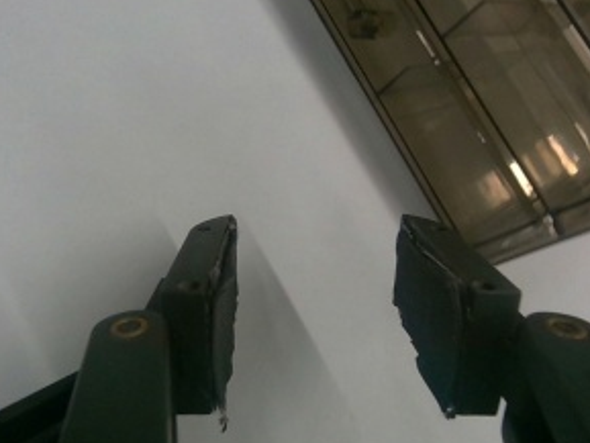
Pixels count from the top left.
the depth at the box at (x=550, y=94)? 14.4 cm
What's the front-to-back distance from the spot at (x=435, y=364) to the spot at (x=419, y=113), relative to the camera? 9.5 cm
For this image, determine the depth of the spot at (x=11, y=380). 9.0 cm
